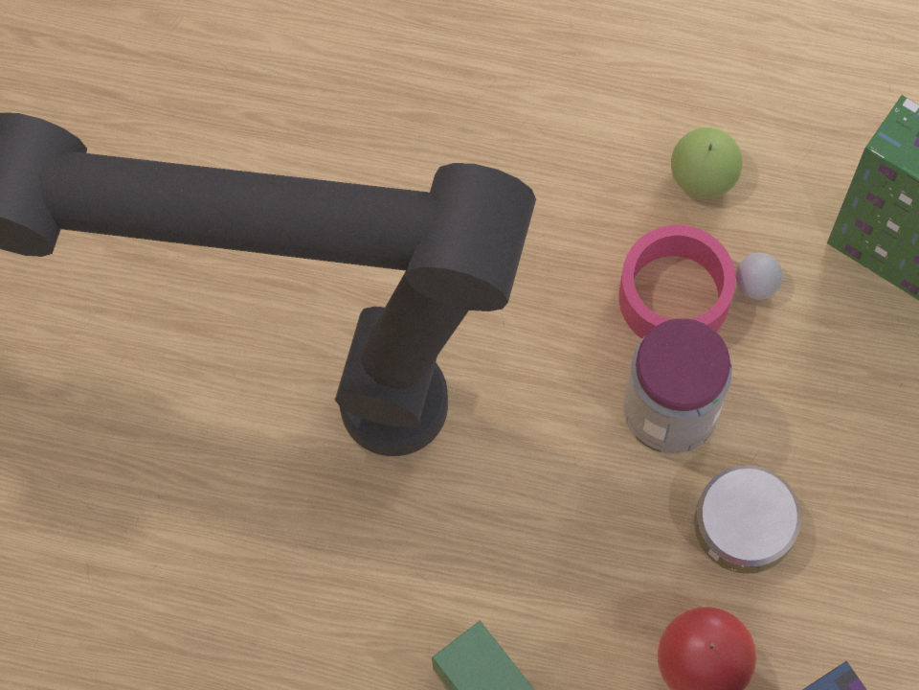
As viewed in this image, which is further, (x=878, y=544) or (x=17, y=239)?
(x=878, y=544)

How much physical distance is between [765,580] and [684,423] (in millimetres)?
158

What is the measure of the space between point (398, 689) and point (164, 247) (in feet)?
1.44

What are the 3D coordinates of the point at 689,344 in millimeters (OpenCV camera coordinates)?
(182, 0, 1739)

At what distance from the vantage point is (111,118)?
1949 millimetres

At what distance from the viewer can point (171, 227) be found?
1466 mm

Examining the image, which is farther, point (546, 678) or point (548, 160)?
point (548, 160)

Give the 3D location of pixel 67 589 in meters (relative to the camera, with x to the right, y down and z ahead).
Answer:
(-0.323, 0.202, 1.810)

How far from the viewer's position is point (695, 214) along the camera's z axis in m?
1.91

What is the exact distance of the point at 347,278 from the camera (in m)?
1.90

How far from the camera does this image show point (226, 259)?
190.4 cm

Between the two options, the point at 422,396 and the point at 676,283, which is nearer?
the point at 422,396

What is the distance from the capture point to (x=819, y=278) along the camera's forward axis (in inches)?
74.51

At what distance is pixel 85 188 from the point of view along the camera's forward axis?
57.87 inches

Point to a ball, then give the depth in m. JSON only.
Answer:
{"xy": [759, 276], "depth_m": 1.853}

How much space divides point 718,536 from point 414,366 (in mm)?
306

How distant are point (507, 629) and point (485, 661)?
65 millimetres

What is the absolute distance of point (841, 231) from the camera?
73.36 inches
